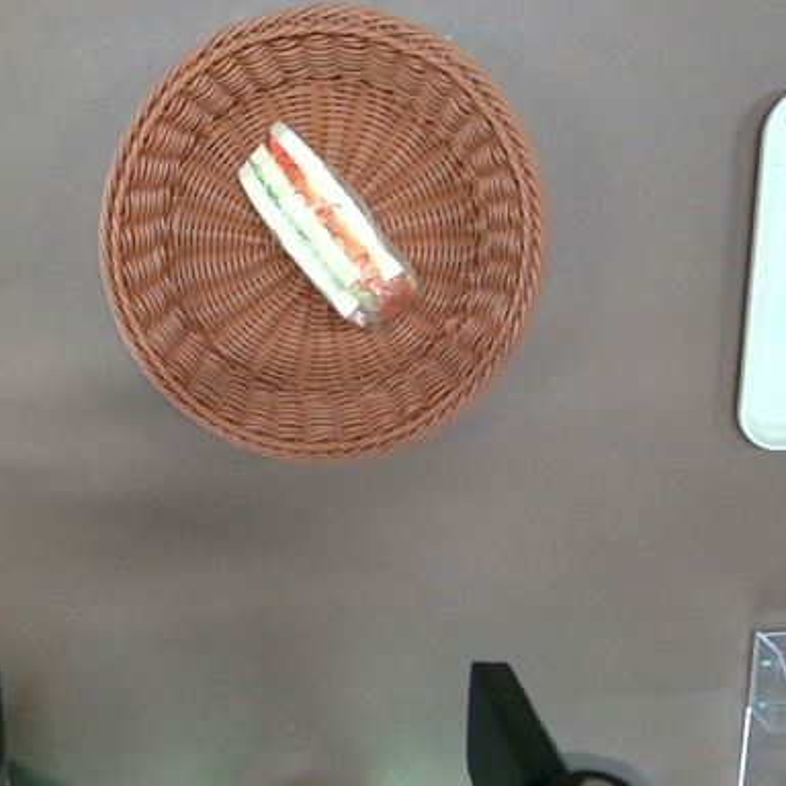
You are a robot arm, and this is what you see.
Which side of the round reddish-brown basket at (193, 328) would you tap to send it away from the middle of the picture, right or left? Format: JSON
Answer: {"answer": "right"}
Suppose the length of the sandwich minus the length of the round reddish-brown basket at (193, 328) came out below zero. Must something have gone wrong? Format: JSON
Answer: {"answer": "no"}
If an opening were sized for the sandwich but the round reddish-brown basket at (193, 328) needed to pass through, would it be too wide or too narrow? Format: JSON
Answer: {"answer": "too narrow"}
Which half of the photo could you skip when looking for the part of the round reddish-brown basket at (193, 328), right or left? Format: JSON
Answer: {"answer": "right"}
